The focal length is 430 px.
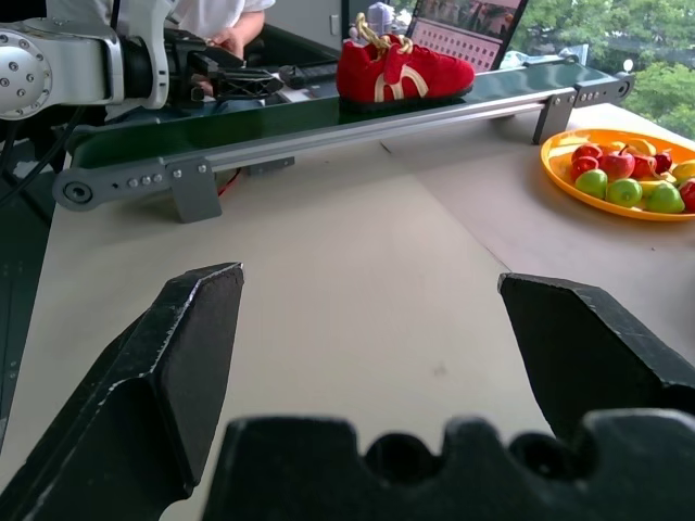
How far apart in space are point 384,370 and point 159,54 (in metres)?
0.34

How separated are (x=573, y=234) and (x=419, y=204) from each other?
148 millimetres

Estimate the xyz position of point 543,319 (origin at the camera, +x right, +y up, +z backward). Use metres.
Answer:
(0.040, -0.012, -0.085)

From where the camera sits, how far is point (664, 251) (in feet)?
1.22

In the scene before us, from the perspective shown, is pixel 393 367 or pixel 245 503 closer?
pixel 245 503

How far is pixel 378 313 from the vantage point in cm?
33.5

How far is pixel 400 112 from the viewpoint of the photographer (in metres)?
0.47

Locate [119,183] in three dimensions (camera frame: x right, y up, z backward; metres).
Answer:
(-0.196, 0.068, -0.374)

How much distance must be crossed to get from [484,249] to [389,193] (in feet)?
0.41

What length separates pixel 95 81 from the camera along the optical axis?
0.35 meters

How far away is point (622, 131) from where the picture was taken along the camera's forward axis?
1.667ft

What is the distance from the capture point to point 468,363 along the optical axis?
0.30 meters

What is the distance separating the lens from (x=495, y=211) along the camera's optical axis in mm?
431

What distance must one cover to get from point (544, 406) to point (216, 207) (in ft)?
1.30

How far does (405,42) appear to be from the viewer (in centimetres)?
45.3

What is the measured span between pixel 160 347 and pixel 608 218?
1.496 ft

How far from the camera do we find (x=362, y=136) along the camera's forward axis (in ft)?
1.53

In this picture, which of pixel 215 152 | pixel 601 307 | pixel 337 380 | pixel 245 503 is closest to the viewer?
pixel 245 503

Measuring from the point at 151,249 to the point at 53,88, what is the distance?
15.1 cm

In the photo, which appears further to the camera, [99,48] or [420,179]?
[420,179]

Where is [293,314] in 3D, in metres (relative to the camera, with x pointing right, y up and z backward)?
(-0.038, -0.042, -0.338)

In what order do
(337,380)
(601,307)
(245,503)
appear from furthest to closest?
(337,380), (601,307), (245,503)
